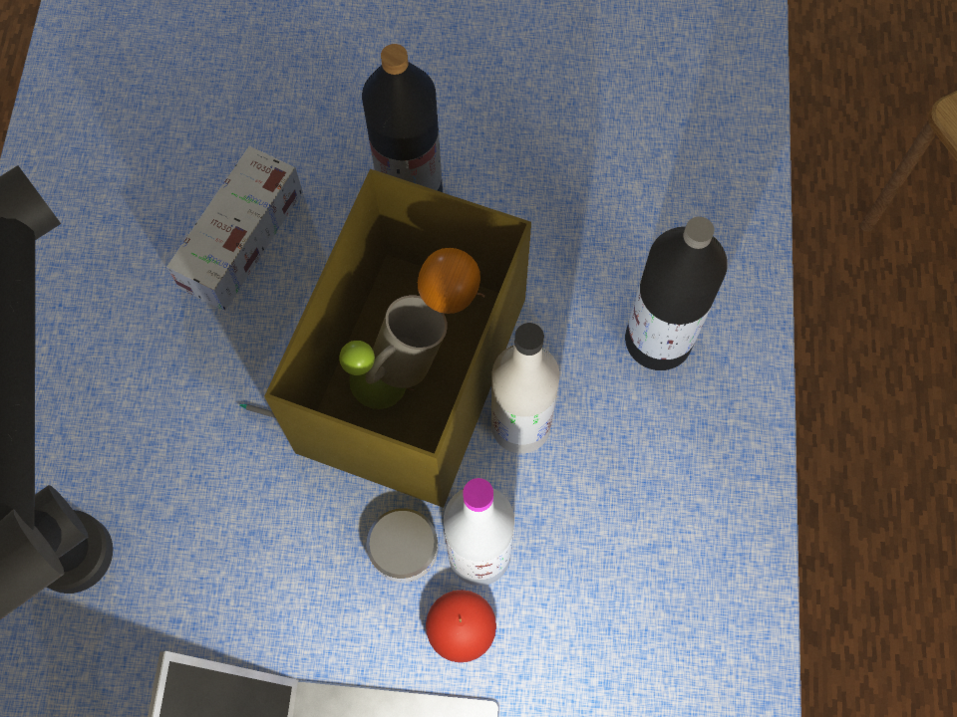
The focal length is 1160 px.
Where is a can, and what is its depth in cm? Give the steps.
Pixel: (402, 545)
Endpoints: (402, 508), (402, 582)
Apparent size = 582 - 508 = 74 px
Real size ≈ 8.8 cm
Distance from the camera = focal length × real size / apparent size = 1160 × 8.8 / 74 = 137.9 cm
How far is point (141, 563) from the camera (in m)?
1.416
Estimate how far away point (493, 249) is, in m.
1.425
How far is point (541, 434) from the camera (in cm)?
141.3
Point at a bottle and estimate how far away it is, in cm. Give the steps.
Pixel: (478, 533)
Endpoints: (445, 531), (512, 531)
Apparent size = 512 - 445 = 67 px
Real size ≈ 7.2 cm
Distance from the camera = focal length × real size / apparent size = 1160 × 7.2 / 67 = 124.7 cm
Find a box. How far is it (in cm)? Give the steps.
Pixel: (235, 228)
Endpoints: (192, 294), (279, 160)
Apparent size = √((279 - 192)² + (294 - 160)²) = 160 px
Real size ≈ 20.9 cm
Distance from the camera = focal length × real size / apparent size = 1160 × 20.9 / 160 = 151.5 cm
